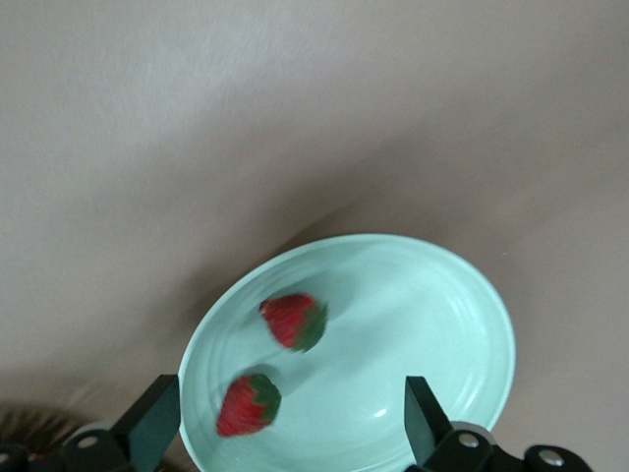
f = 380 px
depth of pixel [533, 441] ... 29.2 cm
spatial distance the plate at [432, 324] to pixel [472, 50] ... 15.3 cm
pixel [527, 260] range from camera ... 23.8 cm
camera-to-plate at [432, 324] distance ... 23.1 cm
distance between pixel [550, 322] and pixel [428, 309] ... 9.9 cm
